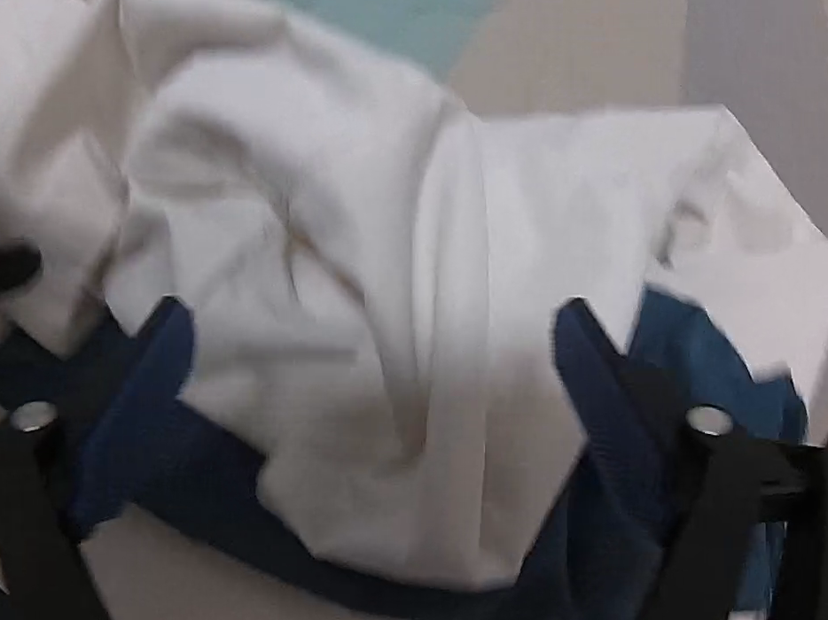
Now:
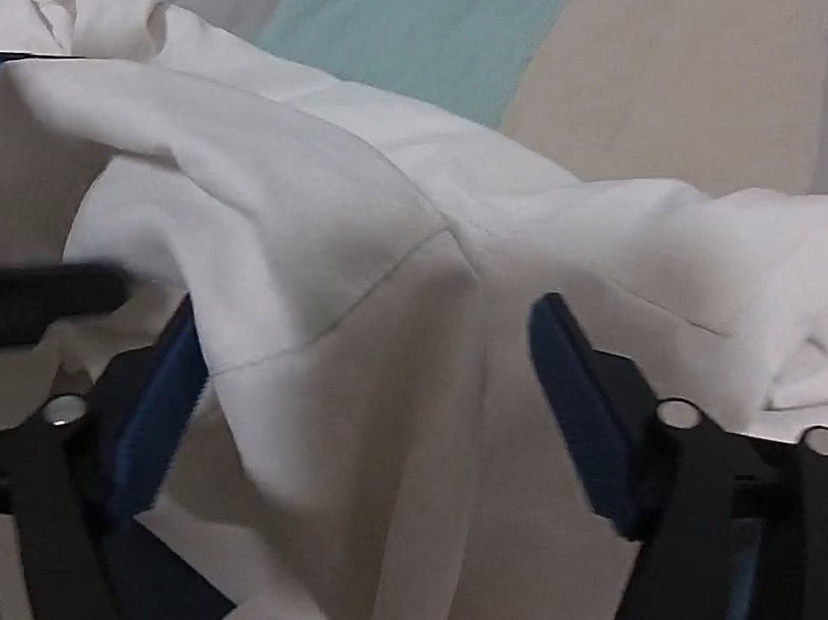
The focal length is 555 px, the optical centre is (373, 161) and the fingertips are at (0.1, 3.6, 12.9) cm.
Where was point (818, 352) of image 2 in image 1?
[697, 221]
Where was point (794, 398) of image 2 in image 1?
[688, 258]
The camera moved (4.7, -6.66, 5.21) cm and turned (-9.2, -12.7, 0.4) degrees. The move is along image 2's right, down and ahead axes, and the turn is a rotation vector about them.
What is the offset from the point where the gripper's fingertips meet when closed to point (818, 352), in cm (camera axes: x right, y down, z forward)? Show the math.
Match in image 1: (697, 221)
Lens distortion: too large to triangulate
Depth: about 11.9 cm
Right of the camera: about 13.5 cm
Down from the camera: about 5.8 cm
Offset = (right, down, depth) - fingertips = (13.5, 5.8, 11.9) - (0.1, 3.6, 12.9) = (13.4, 2.2, -1.0) cm
Would closing now pinch that exact spot? no
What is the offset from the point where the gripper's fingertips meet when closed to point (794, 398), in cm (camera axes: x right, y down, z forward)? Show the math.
Match in image 1: (688, 258)
Lens distortion: too large to triangulate
Depth: about 11.6 cm
Right of the camera: about 12.4 cm
Down from the camera: about 7.0 cm
Offset = (right, down, depth) - fingertips = (12.4, 7.0, 11.6) - (0.1, 3.6, 12.9) = (12.3, 3.4, -1.3) cm
Would closing now pinch that exact spot? no
